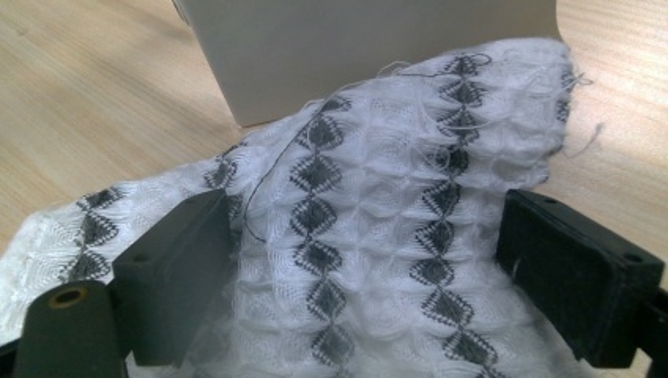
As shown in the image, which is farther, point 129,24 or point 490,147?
point 129,24

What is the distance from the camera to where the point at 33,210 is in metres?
0.122

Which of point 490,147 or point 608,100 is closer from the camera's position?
point 490,147

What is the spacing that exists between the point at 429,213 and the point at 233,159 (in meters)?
0.052

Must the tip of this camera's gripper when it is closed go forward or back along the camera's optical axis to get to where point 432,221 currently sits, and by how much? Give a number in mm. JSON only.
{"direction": "back", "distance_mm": 30}

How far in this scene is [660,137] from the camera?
11.9 centimetres

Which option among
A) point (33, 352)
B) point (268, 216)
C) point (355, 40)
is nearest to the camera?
point (33, 352)

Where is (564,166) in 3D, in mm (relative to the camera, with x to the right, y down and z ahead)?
(79, -8, 116)

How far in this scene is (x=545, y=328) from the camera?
7.7 centimetres

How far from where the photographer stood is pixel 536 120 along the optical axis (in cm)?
8.3

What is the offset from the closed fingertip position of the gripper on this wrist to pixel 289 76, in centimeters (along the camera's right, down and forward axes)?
(-2.4, -4.5, 0.5)

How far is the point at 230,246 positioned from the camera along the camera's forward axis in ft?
0.283

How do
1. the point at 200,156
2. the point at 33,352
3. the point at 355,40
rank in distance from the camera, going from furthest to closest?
the point at 200,156, the point at 355,40, the point at 33,352

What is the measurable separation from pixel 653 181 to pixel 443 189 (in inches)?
3.27

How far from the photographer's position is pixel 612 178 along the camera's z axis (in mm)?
113

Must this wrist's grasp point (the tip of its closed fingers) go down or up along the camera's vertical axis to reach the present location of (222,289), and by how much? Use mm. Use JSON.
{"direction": "down", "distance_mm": 18}

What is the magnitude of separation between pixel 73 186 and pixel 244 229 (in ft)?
0.282

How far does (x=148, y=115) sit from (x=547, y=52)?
0.468 feet

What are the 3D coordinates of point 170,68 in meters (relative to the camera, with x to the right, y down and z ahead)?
(-0.074, -0.055, 0.156)

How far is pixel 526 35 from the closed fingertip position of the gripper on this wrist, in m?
0.081

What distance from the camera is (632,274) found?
2.22 inches

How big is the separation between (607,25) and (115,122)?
0.216 metres

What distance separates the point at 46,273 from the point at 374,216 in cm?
8.4

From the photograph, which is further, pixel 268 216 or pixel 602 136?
pixel 602 136

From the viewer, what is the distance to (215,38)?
0.101 m

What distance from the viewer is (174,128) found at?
0.452 feet

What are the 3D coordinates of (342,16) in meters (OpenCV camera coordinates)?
(0.003, -0.052, 0.102)
